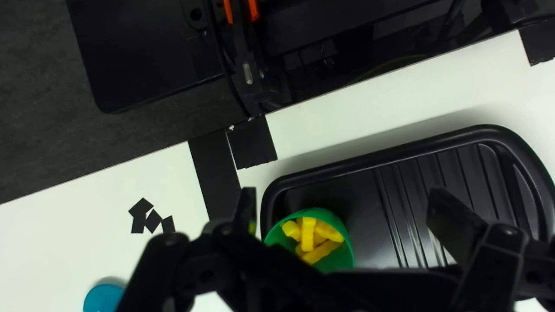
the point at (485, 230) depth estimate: 11.0 centimetres
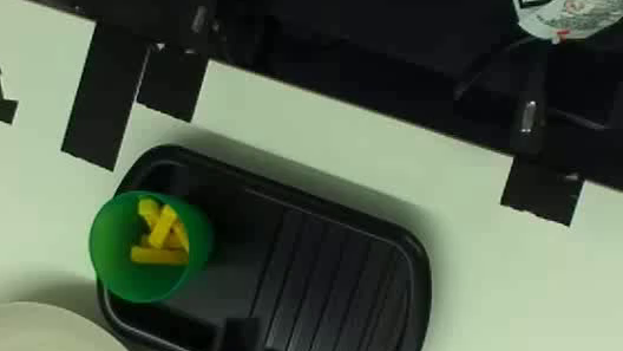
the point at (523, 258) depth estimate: 59.5 centimetres
